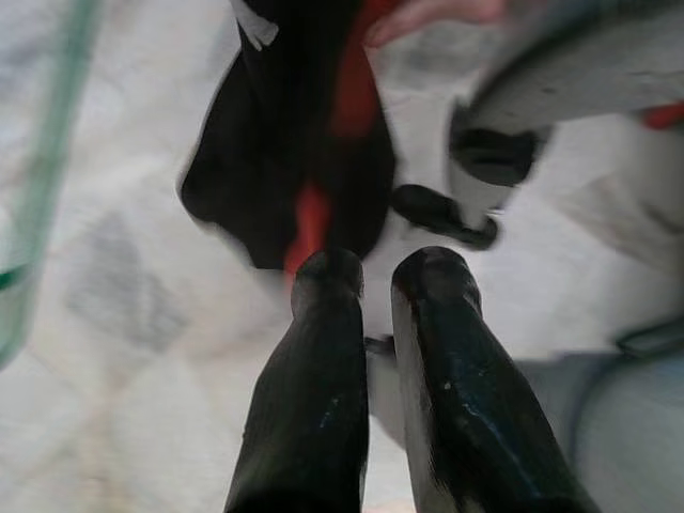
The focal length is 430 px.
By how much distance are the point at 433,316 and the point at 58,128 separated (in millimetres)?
924

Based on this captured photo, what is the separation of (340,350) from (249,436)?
0.02 metres

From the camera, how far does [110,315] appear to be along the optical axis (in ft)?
2.33

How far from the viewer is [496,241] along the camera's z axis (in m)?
0.77

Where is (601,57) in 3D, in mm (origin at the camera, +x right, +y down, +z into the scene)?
(156, -122, 260)

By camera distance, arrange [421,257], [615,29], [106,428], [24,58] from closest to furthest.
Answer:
[421,257], [615,29], [106,428], [24,58]

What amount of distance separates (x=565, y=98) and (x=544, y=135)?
0.07 m

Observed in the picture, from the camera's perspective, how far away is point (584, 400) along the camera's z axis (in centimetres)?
18.5

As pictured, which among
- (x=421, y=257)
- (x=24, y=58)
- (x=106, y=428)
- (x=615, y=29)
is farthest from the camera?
(x=24, y=58)

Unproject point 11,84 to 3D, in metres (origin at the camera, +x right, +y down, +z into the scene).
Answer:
(-0.621, -0.321, 0.790)

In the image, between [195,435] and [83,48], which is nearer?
[195,435]

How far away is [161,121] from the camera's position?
2.601ft

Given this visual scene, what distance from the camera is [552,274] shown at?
2.594 feet

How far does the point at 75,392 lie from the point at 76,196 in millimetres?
337

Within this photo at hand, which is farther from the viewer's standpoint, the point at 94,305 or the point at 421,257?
the point at 94,305

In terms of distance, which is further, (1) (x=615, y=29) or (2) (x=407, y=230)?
(2) (x=407, y=230)

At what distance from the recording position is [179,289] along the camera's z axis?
0.72 meters

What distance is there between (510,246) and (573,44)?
0.56 metres

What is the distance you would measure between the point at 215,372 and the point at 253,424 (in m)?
0.68

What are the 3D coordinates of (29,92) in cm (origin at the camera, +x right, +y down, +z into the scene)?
(-58.7, -30.7, 78.9)

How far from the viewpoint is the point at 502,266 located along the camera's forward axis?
0.77m

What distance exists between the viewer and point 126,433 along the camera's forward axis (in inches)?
26.87

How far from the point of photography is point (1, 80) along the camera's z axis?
790mm
